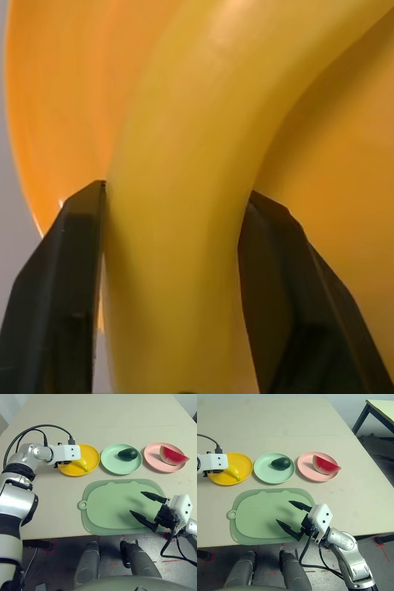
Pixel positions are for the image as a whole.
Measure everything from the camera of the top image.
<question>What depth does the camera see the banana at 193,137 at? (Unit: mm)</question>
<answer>It's about 100mm away.</answer>
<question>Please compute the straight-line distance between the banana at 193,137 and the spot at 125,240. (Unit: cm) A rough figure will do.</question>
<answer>About 3cm, straight-line.</answer>
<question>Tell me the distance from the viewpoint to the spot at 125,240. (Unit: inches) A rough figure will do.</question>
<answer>Depth: 4in.</answer>
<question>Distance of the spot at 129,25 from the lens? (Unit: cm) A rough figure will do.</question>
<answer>The depth is 16cm.</answer>
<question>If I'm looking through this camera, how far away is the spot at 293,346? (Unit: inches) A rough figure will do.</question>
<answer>About 3in.</answer>
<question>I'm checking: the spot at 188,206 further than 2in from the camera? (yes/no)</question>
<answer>yes</answer>
